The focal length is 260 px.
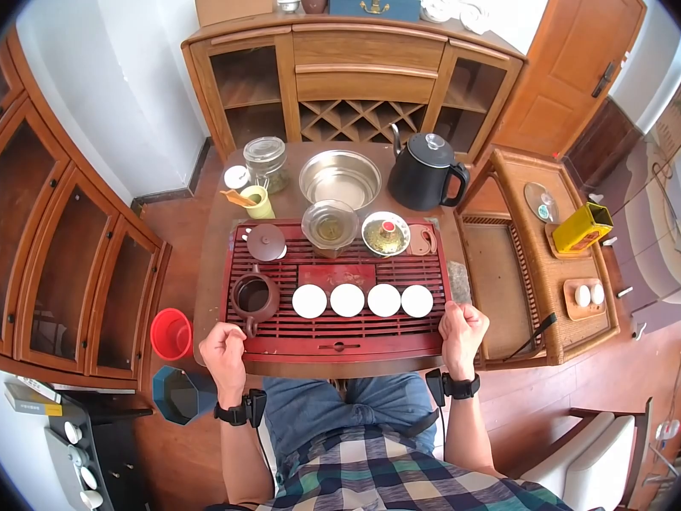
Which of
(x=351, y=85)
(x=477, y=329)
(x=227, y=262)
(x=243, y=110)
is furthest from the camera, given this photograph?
(x=243, y=110)

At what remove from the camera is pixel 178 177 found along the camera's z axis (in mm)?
1140

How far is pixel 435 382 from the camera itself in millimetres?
386

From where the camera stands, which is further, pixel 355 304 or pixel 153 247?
pixel 153 247

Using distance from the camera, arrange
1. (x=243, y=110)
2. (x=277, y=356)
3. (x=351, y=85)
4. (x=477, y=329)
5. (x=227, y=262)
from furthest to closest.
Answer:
(x=243, y=110) → (x=351, y=85) → (x=227, y=262) → (x=277, y=356) → (x=477, y=329)

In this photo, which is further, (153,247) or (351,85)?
(153,247)

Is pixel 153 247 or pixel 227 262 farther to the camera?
pixel 153 247

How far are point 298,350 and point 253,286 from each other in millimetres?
153

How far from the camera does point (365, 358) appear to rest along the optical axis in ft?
1.37

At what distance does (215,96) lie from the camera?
844 millimetres

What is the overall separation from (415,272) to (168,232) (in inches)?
49.54

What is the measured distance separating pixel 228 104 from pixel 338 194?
77.2 centimetres

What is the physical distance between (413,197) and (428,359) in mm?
358

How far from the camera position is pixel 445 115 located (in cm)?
145.7

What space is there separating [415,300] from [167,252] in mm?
1190

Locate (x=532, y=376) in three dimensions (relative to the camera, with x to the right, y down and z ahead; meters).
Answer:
(0.955, 0.610, 0.949)

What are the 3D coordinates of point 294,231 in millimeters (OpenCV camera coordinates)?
(-88, -47, 500)

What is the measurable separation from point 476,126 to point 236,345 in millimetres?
1701

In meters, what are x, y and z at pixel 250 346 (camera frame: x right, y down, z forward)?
(-0.155, 0.157, 0.416)

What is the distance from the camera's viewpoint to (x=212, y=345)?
1.094 feet

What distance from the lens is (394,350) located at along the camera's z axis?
0.42 meters

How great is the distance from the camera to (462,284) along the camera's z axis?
19.77 inches

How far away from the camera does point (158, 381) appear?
68.7 cm
